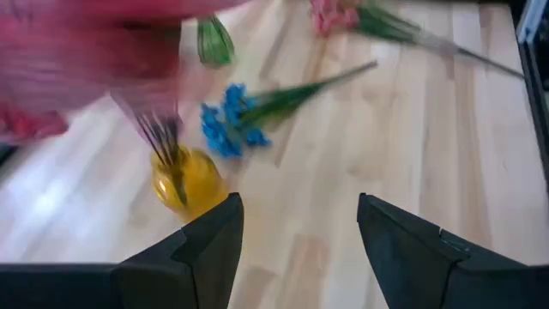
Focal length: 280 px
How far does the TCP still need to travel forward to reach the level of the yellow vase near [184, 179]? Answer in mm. 143 mm.
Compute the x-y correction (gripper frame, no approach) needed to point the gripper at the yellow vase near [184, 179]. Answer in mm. 98 mm to the left; 55 mm down.
